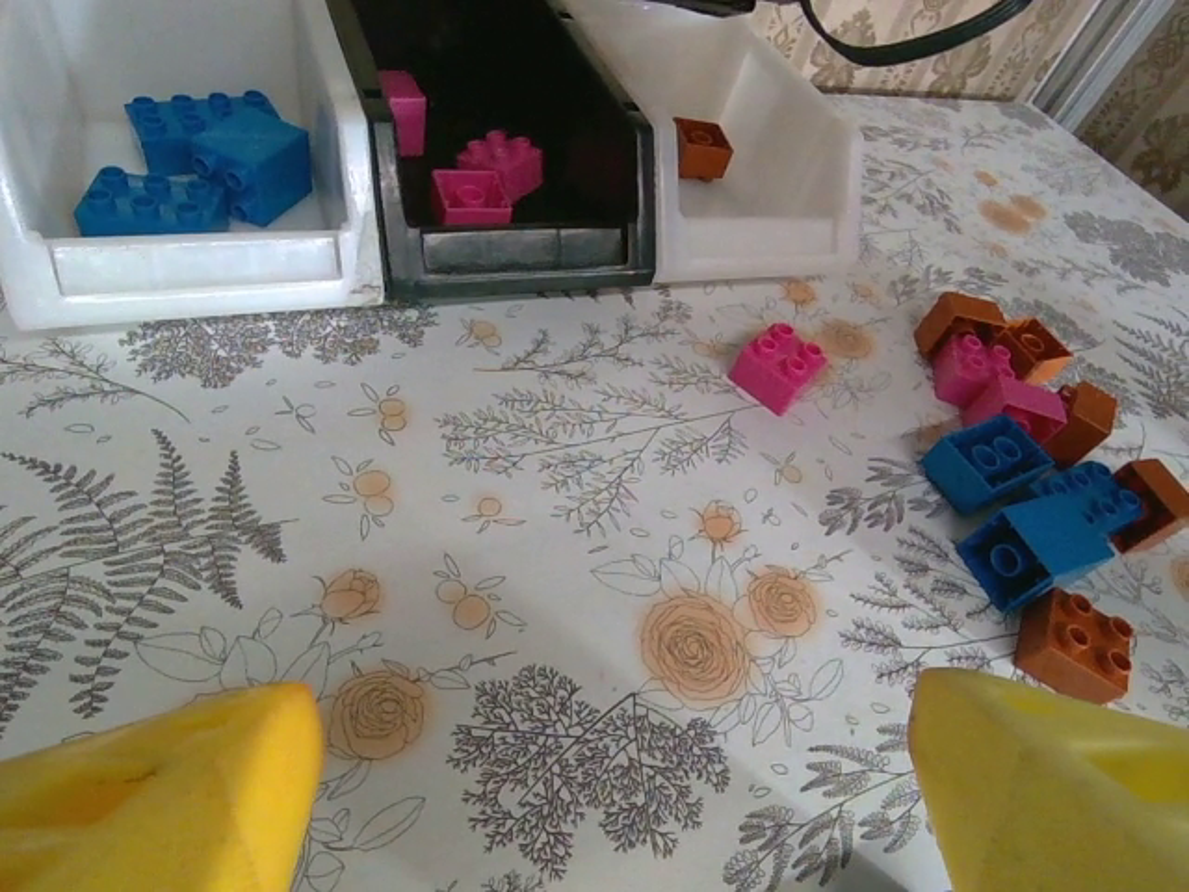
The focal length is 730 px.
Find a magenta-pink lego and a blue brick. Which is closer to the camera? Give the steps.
Magenta-pink lego: at (777, 363), depth ≈ 32.8 cm
Blue brick: at (121, 203), depth ≈ 29.1 cm
Comparison: 29.1 < 32.8
Answer: blue brick
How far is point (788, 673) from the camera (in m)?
0.254
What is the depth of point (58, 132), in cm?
29.0
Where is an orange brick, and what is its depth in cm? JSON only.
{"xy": [1074, 649], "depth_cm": 26.3}
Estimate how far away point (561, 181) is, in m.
0.379
